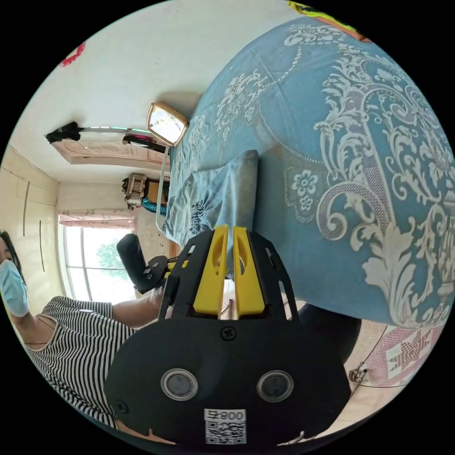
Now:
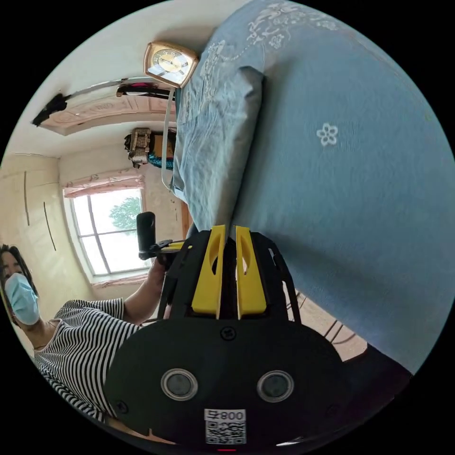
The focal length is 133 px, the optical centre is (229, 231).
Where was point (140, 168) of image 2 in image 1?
[134, 210]
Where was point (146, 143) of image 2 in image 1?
[141, 188]
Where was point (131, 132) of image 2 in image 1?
[129, 176]
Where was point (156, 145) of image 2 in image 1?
[150, 191]
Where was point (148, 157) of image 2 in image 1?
[142, 201]
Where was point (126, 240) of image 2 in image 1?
[110, 279]
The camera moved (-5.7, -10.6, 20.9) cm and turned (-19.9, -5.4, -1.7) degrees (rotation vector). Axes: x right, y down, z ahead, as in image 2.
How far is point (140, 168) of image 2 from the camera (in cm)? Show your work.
In image 1: (134, 210)
Lens distortion: too large to triangulate
Depth by eye ≈ 261.3 cm
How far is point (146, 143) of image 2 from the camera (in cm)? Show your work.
In image 1: (141, 188)
Lens distortion: too large to triangulate
Depth by eye ≈ 178.5 cm
